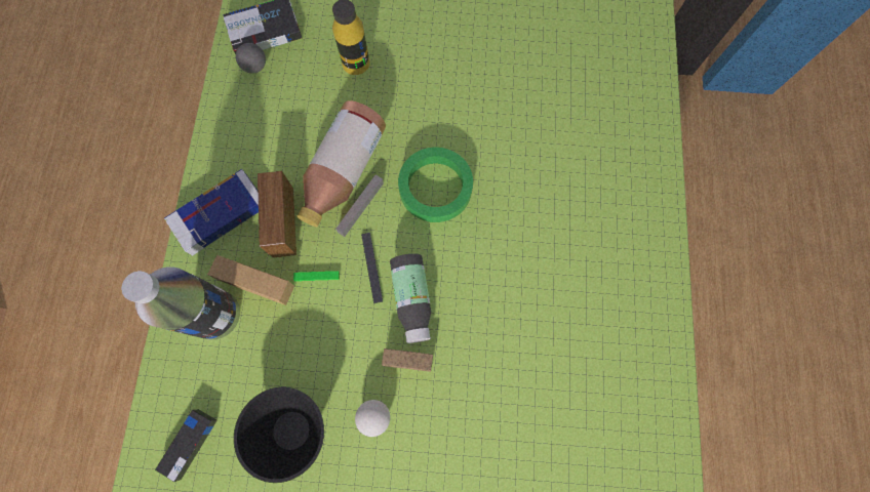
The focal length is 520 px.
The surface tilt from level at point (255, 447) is 64 degrees.
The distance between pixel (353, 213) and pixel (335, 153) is 8.5 cm.
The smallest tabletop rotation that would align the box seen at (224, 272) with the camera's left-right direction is 20 degrees.
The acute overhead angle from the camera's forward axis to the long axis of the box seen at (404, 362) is 84 degrees.
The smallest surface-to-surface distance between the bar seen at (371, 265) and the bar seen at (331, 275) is 3.8 cm.
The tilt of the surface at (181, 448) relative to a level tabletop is 0 degrees.
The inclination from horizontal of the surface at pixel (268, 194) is 0 degrees.
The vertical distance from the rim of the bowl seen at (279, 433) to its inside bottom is 5.4 cm.
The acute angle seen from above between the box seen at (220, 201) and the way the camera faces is 52 degrees.
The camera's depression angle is 74 degrees.
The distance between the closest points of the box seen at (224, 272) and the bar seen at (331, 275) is 0.6 cm.
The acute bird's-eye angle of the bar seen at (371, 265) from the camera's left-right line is 78 degrees.
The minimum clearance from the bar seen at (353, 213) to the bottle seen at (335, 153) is 1.0 cm.
